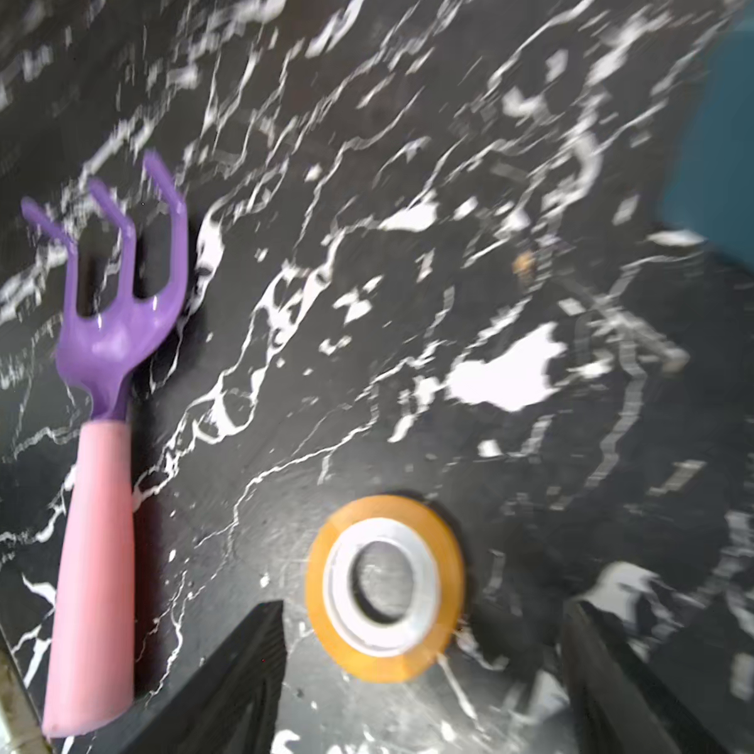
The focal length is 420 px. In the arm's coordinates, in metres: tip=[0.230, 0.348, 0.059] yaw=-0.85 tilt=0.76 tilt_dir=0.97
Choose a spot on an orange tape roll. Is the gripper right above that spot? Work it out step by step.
Orange tape roll: at (386, 653)
Where the gripper would land: (457, 590)
Offset right in the image ≈ -0.023 m
Offset up in the image ≈ -0.018 m
Image right, in the arm's axes = (cos(yaw), sin(yaw)) = (cos(-0.85), sin(-0.85)) = (0.660, -0.751)
Image up, in the arm's axes = (-sin(yaw), cos(yaw)) = (0.751, 0.660)
Move = offset right × image right + offset up × image up = -0.023 × (0.660, -0.751) + (-0.018) × (0.751, 0.660) = (-0.029, 0.005) m
Goal = tip + move = (0.230, 0.348) + (-0.029, 0.005) = (0.201, 0.353) m
Length of the move = √((-0.029)² + 0.005²) = 0.029 m
Lined up (within 0.02 m)? 0.029 ≥ 0.02, so no
